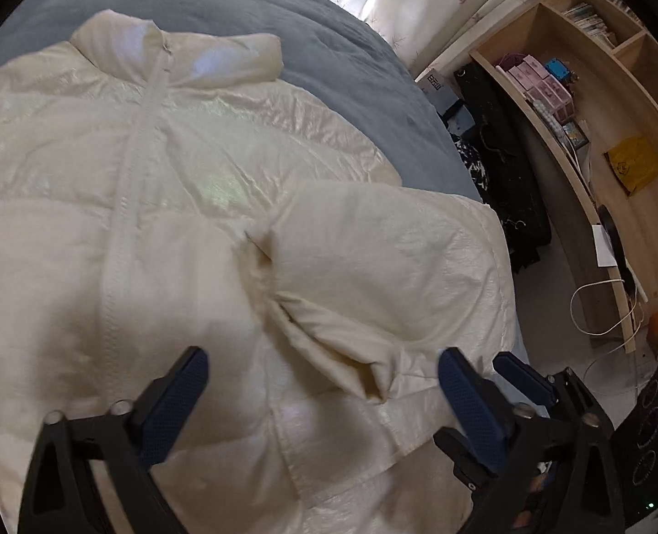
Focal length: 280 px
Is it the cream padded jacket at (147, 199) or the point at (300, 485) that's closer to the camera?
the point at (300, 485)
At what distance from the camera does the point at (135, 256) appear?
5.0 inches
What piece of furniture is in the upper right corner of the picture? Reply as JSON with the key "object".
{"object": "wooden shelf unit"}
Compute the depth of the blue bed at (330, 52) in camera coordinates.
17.6 inches
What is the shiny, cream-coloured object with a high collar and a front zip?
It is a padded jacket.
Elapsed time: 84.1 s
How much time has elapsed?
84.1 s
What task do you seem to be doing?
Folding a jacket
